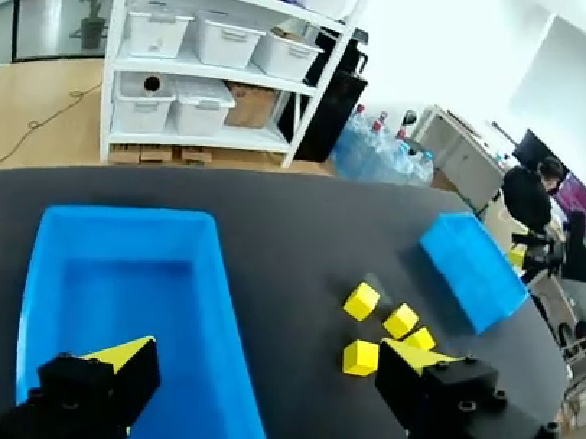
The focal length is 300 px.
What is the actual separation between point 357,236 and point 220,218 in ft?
0.740

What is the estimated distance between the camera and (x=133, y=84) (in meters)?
1.186

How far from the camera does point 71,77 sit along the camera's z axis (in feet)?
5.730

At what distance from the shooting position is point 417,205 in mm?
678

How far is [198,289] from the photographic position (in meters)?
0.298

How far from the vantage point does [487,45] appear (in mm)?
2181

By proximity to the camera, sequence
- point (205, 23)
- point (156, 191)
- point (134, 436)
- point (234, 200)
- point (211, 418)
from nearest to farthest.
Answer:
point (134, 436) < point (211, 418) < point (156, 191) < point (234, 200) < point (205, 23)

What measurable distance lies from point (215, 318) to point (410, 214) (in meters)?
0.514

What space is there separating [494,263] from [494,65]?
3031mm

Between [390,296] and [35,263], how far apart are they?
1.422ft

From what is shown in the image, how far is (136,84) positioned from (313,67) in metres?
0.991

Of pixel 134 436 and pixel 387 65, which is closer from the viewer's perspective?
pixel 134 436

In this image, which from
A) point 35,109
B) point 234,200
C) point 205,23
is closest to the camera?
point 234,200

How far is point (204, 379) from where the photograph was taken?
241 mm

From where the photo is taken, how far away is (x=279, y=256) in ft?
1.276

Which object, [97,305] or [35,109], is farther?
[35,109]

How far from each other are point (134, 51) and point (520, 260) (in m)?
1.514

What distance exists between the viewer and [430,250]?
532 millimetres

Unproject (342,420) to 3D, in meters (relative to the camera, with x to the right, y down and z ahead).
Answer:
(0.056, 0.206, 0.262)

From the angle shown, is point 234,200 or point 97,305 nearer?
point 97,305

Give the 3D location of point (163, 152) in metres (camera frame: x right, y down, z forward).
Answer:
(-0.690, -0.370, 1.510)

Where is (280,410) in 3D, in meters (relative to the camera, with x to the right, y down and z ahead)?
(-0.008, 0.181, 0.248)

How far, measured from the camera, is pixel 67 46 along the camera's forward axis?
192.4 cm
